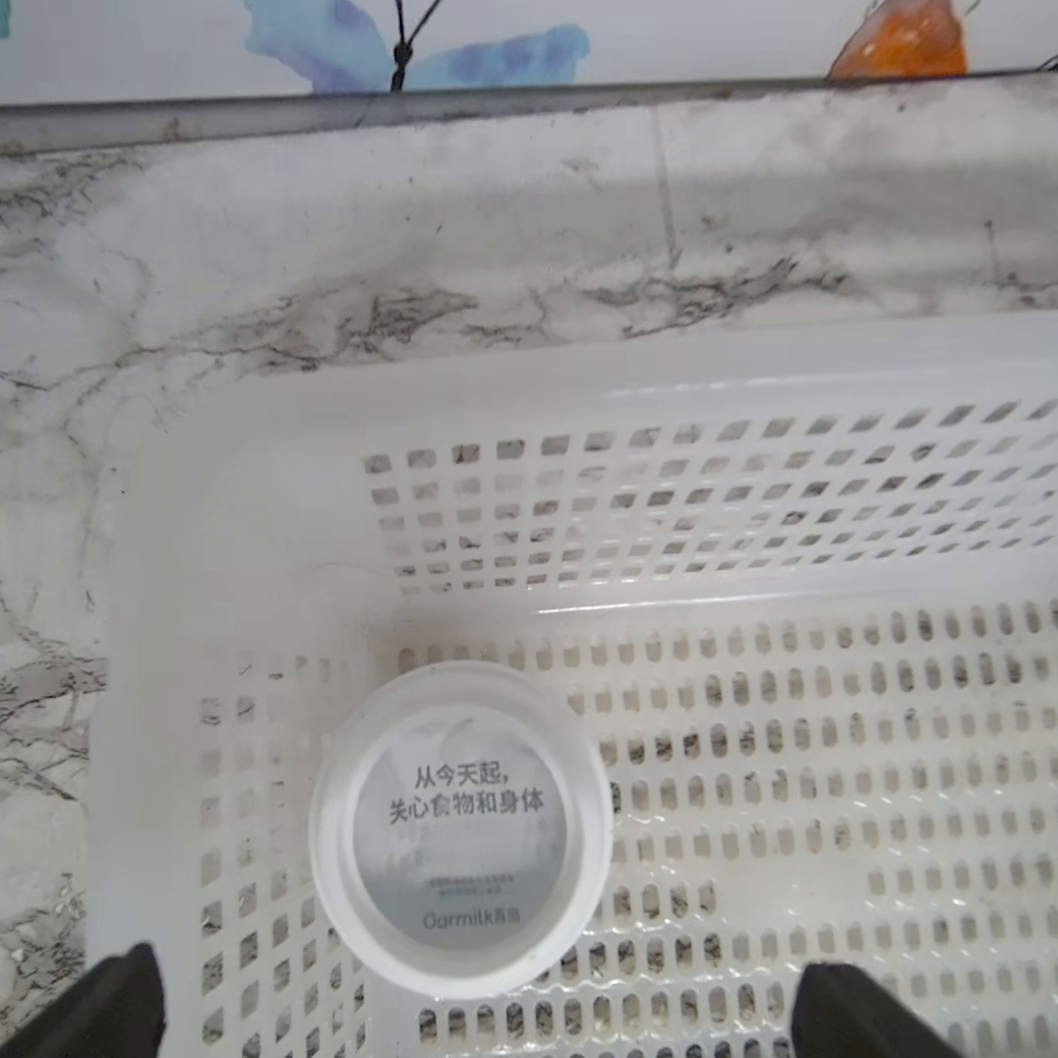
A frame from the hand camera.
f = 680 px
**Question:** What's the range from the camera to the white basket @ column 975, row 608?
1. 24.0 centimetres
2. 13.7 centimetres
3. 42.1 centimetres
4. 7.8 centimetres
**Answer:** 1

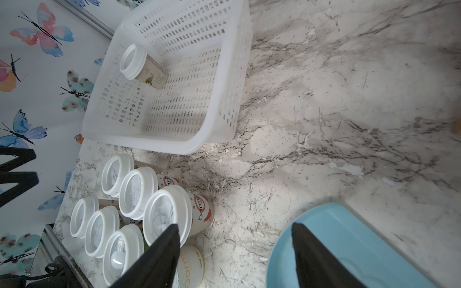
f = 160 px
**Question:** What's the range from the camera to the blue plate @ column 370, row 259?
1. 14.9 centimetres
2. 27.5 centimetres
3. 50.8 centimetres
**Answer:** 1

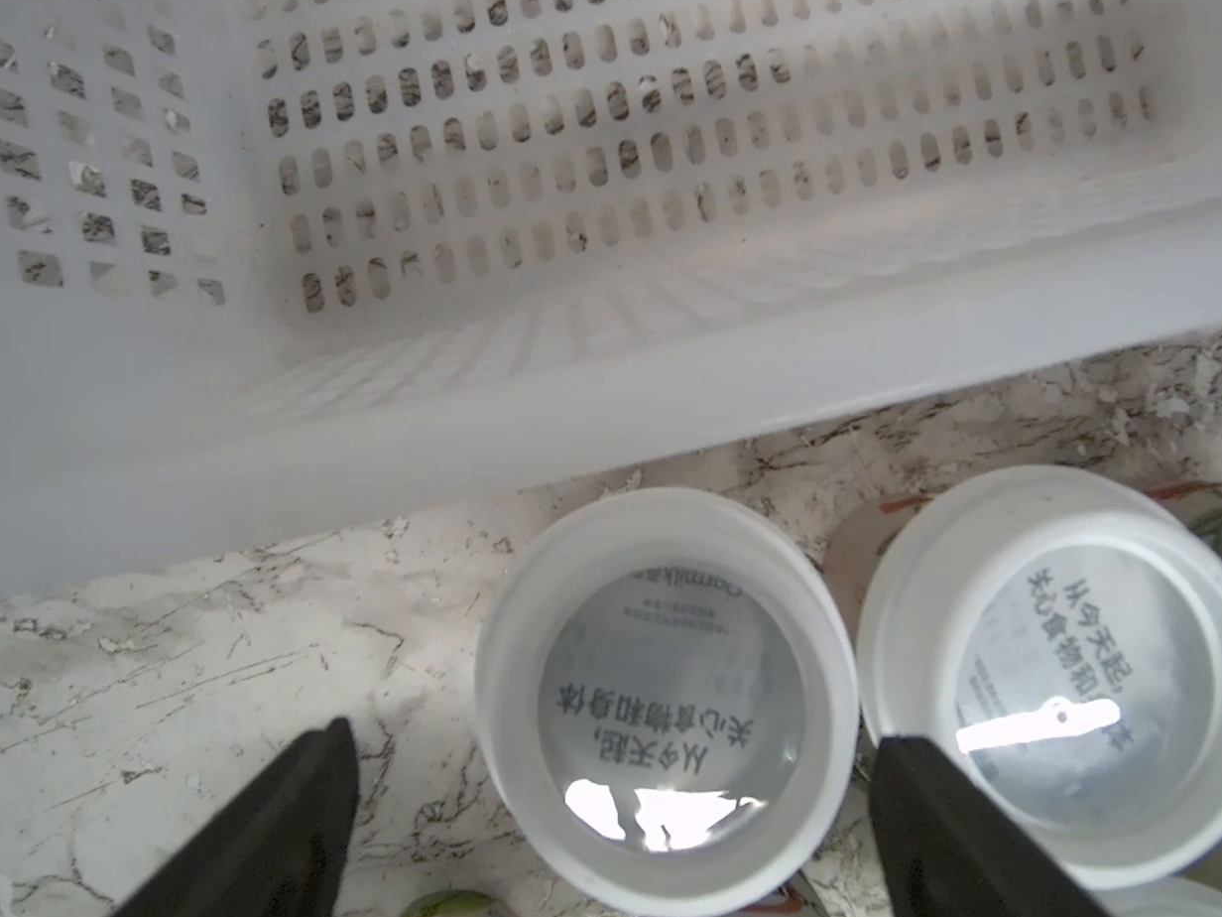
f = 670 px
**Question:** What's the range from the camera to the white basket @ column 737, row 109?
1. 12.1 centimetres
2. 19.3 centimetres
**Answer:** 2

